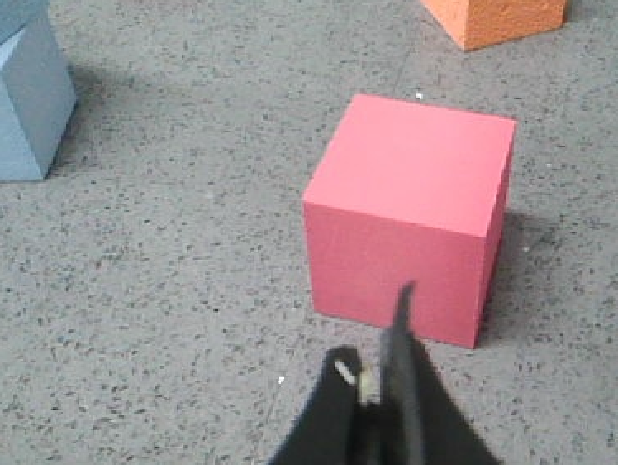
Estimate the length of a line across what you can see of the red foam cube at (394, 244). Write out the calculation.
Real size ≈ 8.2 cm
Edge pixels: (378, 324), (425, 104)
Size in the image = √((425 − 378)² + (324 − 104)²) = 225 px
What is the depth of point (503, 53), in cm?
42.9
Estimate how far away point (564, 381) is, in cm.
28.3
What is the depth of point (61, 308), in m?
0.312
